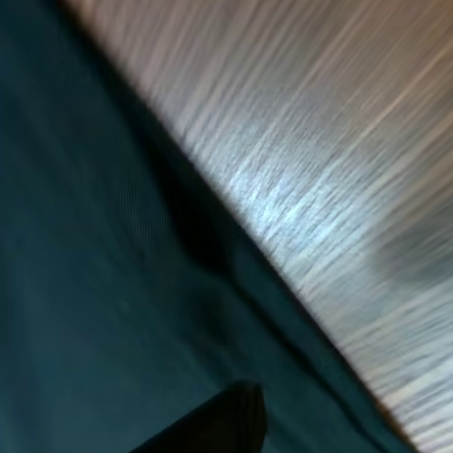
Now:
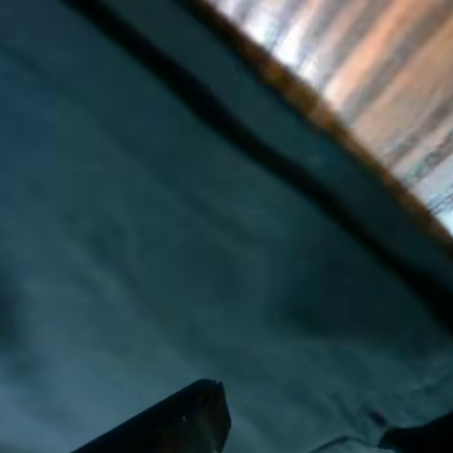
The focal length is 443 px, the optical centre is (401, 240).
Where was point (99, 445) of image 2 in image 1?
on the gripper
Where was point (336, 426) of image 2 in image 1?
out of view
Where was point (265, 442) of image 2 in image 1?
out of view
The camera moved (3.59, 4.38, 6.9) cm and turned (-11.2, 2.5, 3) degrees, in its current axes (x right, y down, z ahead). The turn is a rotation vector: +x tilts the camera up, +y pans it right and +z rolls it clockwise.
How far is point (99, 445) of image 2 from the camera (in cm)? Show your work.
Match in image 1: it moves with the camera, so can't triangulate
Depth ≈ 6.2 cm
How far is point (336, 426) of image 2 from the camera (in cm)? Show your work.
Match in image 1: out of view, so can't triangulate
Depth ≈ 12.5 cm
